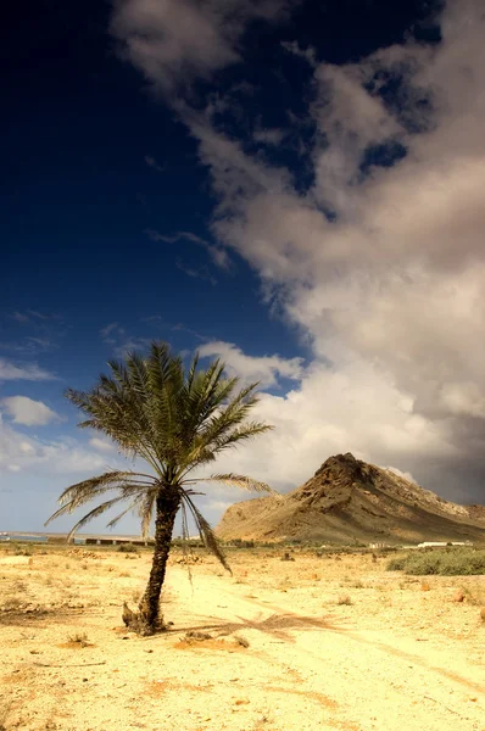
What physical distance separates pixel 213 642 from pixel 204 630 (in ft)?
5.80

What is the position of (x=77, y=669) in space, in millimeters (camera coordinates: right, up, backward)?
(-2911, -5360, -9164)

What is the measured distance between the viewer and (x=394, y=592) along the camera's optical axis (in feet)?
68.8

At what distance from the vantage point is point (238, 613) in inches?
658

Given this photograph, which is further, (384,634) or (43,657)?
(384,634)

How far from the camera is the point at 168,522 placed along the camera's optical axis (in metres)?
12.7

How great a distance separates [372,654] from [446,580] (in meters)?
16.5

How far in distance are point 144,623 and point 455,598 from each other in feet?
38.5

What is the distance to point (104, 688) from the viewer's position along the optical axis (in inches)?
318

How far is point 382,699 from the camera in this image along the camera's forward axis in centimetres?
793

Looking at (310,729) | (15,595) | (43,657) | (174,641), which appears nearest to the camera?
(310,729)

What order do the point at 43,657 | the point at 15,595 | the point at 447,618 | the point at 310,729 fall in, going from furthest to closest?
the point at 15,595 > the point at 447,618 > the point at 43,657 > the point at 310,729

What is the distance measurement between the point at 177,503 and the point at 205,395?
276cm

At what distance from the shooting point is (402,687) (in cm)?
857

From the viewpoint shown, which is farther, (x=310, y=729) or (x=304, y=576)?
(x=304, y=576)

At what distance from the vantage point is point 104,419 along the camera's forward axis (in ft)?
43.4

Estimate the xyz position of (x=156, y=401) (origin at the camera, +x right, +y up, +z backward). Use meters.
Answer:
(-2.10, -0.88, -12.73)

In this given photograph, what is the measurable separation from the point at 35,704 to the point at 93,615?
8753mm

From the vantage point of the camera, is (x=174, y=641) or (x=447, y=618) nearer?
(x=174, y=641)

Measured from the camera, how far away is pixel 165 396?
12.3 meters

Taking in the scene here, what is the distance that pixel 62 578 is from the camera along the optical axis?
84.0 feet

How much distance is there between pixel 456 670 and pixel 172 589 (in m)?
15.7

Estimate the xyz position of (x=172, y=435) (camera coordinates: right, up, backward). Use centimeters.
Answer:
(-167, -167, -1238)
